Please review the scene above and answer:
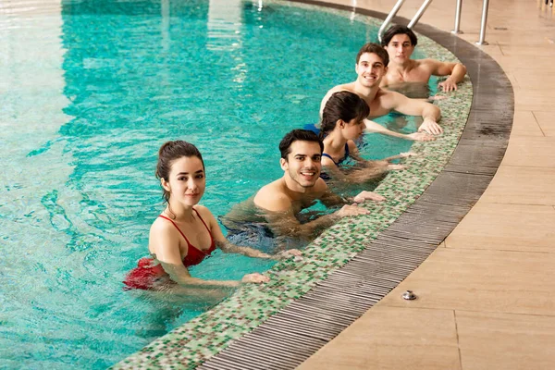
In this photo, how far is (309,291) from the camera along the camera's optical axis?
3316 millimetres

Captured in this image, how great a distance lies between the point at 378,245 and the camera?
378 centimetres

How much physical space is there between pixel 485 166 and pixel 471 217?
3.00 feet

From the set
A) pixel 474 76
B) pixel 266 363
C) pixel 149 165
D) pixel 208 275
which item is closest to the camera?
pixel 266 363

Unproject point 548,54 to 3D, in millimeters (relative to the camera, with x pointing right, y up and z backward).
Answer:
(3158, 1523, -8609)

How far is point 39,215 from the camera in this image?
5.09m

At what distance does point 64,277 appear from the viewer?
4.29m

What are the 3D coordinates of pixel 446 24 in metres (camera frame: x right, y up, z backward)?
(2.41, 2.30, -10.59)

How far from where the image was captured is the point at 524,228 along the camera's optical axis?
3.97m

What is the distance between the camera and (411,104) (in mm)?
6422

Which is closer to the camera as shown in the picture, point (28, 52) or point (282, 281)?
point (282, 281)

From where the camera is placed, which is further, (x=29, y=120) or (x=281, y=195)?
(x=29, y=120)

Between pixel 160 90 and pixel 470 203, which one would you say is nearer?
pixel 470 203

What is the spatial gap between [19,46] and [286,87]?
148 inches

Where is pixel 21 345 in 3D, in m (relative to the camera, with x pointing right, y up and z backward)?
(-1.23, -0.77, -3.56)

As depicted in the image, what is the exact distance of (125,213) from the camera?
5.11 m

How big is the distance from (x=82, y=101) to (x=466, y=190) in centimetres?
450

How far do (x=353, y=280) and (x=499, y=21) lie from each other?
847cm

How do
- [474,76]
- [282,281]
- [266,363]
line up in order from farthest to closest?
[474,76] > [282,281] > [266,363]

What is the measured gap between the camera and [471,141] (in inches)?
215

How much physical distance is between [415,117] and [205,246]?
313cm

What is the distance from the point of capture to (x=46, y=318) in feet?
12.6

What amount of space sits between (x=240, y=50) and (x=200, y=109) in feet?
8.22
